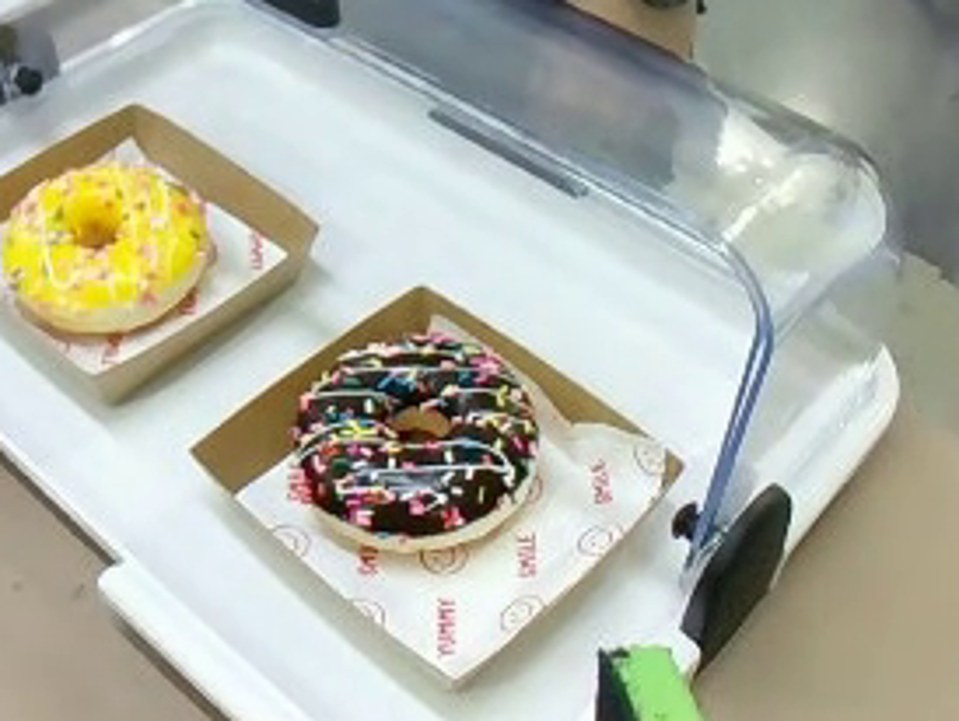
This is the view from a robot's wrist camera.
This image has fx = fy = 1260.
- Suppose a camera move to centre the yellow-iced donut seen at x=110, y=250 is too large. Which side of centre will the yellow-iced donut seen at x=110, y=250 end up on, left or right?
- right
- In a left-right flipped copy of this picture, which side would the yellow-iced donut seen at x=110, y=250 be on relative to the sprinkled chocolate donut seen at x=414, y=435, right or left?
- right
